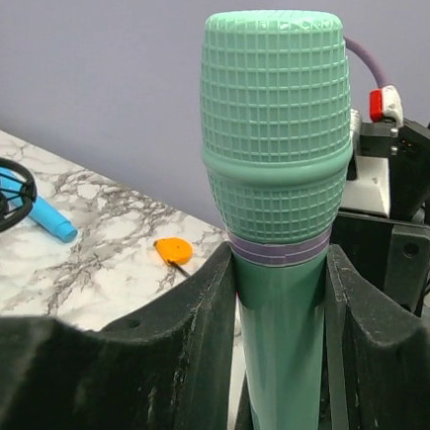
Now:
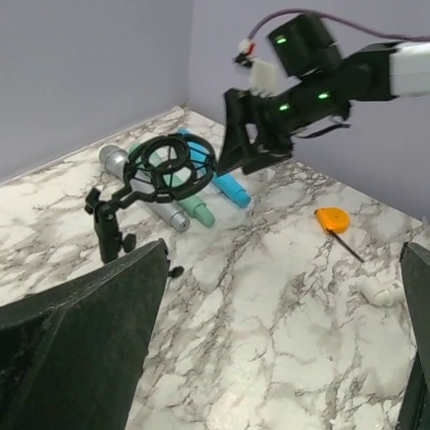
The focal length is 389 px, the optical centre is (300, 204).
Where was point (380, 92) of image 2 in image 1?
moved
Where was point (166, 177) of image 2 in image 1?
out of view
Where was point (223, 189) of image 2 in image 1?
[41, 221]
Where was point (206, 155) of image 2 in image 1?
[21, 183]
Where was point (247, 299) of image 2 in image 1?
hidden
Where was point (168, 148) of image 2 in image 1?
out of view
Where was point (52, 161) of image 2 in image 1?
out of view
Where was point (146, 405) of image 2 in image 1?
out of view
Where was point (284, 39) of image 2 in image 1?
moved
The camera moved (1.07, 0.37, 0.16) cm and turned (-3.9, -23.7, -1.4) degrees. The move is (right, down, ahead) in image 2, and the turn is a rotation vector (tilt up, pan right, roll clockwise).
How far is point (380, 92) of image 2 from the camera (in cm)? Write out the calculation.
In image 1: it moved, so can't triangulate
Depth ≈ 44.9 cm
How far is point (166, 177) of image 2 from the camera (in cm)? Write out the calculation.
In image 1: out of view, so can't triangulate
Depth ≈ 44.4 cm
